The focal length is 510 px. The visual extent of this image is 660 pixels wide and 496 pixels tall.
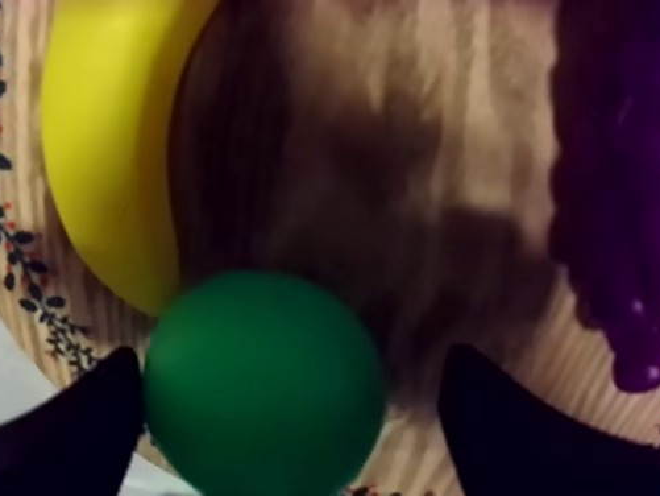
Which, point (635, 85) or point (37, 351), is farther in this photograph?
point (37, 351)

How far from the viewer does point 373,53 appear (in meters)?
0.12

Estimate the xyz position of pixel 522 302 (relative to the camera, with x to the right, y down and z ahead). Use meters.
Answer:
(0.058, 0.016, 0.146)

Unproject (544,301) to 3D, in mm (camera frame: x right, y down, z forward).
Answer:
(65, 16, 146)

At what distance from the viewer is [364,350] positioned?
0.396 ft

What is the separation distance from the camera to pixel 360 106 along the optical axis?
125 millimetres

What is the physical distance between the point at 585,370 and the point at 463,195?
7.8 centimetres

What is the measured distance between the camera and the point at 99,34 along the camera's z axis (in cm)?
9.1

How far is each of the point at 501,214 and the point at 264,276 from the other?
6.6cm

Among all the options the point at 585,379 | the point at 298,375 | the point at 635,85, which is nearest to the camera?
the point at 635,85

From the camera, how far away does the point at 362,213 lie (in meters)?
0.14

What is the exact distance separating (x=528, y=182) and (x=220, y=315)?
87 millimetres

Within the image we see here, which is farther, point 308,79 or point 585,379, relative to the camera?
point 585,379

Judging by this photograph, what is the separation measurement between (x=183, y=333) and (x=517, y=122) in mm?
98

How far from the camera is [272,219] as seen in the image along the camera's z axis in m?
0.14

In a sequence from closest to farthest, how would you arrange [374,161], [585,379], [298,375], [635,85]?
[635,85], [298,375], [374,161], [585,379]

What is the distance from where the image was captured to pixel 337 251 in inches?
5.59

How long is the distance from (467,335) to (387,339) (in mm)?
24

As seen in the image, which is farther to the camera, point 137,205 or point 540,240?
point 540,240

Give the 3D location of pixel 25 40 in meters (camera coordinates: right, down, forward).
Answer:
(-0.083, -0.057, 0.114)

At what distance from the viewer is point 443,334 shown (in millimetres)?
152

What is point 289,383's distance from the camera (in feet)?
0.36

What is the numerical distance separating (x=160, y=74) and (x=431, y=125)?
0.07m
